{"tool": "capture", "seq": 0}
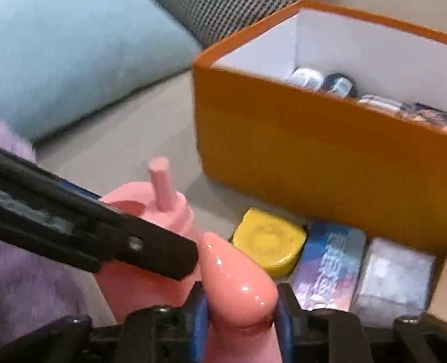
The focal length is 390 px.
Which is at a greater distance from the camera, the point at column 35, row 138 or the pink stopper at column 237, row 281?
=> The point at column 35, row 138
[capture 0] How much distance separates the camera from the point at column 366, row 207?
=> 28.2 cm
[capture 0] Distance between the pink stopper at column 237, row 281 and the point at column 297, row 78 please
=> 37.6 cm
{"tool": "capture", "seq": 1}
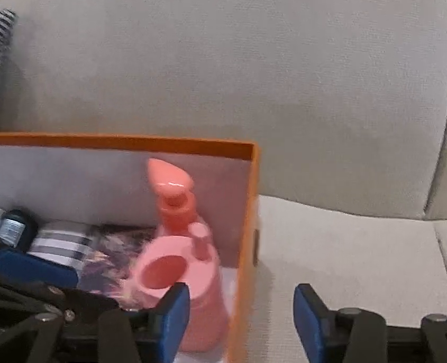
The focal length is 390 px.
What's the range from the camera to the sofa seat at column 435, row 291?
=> 30.0 cm
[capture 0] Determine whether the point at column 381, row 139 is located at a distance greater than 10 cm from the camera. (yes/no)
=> Yes
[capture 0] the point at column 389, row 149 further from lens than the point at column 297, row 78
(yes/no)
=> No
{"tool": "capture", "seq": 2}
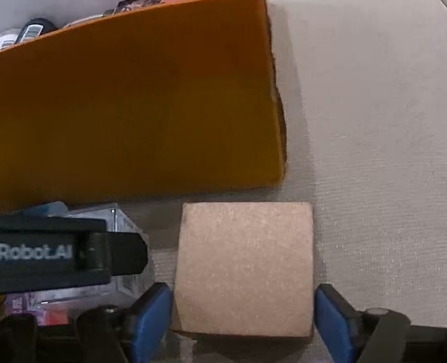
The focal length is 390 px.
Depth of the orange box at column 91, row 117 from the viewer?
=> 16.8 cm
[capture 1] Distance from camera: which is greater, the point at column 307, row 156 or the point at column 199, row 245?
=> The point at column 307, row 156
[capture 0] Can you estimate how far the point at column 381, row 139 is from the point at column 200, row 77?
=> 14.2 cm
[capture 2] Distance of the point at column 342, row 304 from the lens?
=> 10.9 cm
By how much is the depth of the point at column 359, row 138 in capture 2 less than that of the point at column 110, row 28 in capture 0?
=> 23.6 cm
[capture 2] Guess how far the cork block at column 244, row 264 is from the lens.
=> 13.4 cm
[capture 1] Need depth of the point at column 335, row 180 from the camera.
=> 39.5 cm
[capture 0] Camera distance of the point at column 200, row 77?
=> 29.8 cm
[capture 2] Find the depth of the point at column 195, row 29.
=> 13.3 cm
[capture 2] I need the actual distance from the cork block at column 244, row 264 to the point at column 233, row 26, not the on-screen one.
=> 8.3 cm
